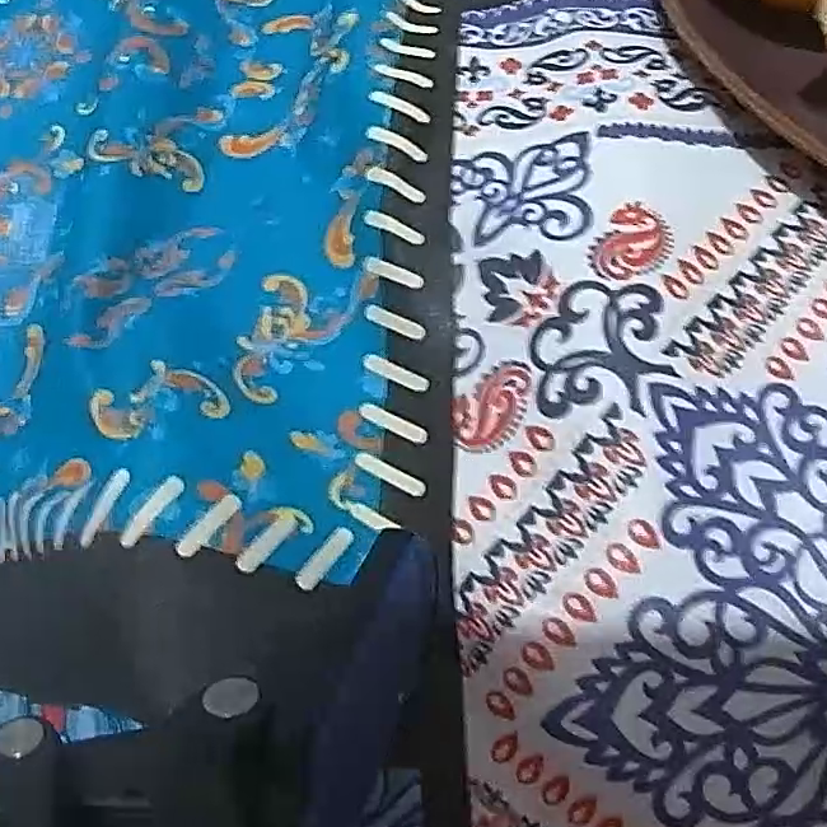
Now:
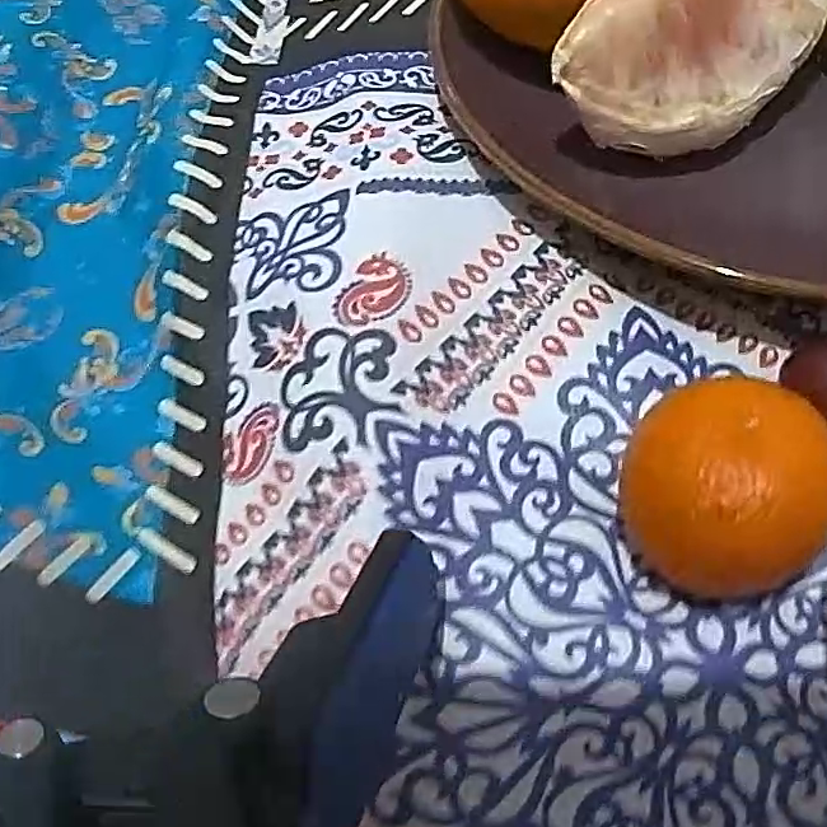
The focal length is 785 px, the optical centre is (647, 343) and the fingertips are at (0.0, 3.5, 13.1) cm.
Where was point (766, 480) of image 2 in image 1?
out of view
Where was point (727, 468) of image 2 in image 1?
out of view
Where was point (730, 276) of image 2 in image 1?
out of view
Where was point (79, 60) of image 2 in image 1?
out of view
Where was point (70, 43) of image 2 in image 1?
out of view
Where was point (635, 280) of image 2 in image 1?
out of view
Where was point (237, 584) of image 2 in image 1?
[487, 567]
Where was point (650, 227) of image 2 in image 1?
out of view
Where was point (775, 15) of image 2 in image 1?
out of view
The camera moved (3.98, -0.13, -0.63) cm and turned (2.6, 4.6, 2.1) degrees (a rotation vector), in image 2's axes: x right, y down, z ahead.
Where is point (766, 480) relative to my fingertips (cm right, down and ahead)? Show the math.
Same point in image 1: out of view, so can't triangulate
Estimated depth ≈ 11.6 cm
Right of the camera = (x - centre x) * depth / focal length = (766 - 647) * 11.6 / 785 = 1.8 cm
Down from the camera = (y - centre y) * depth / focal length = (480 - 343) * 11.6 / 785 = 2.0 cm
Offset = (right, down, depth) - fingertips = (1.8, 2.0, 11.6) - (0.0, 3.5, 13.1) = (1.8, -1.5, -1.5) cm
Between the fingers? maybe
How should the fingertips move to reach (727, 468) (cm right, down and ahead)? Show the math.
Same point in image 1: out of view, so can't triangulate
Estimated depth ≈ 11.7 cm
Right of the camera = (x - centre x) * depth / focal length = (727 - 647) * 11.7 / 785 = 1.2 cm
Down from the camera = (y - centre y) * depth / focal length = (468 - 343) * 11.7 / 785 = 1.9 cm
Offset = (right, down, depth) - fingertips = (1.2, 1.9, 11.7) - (0.0, 3.5, 13.1) = (1.2, -1.6, -1.4) cm
Between the fingers? no
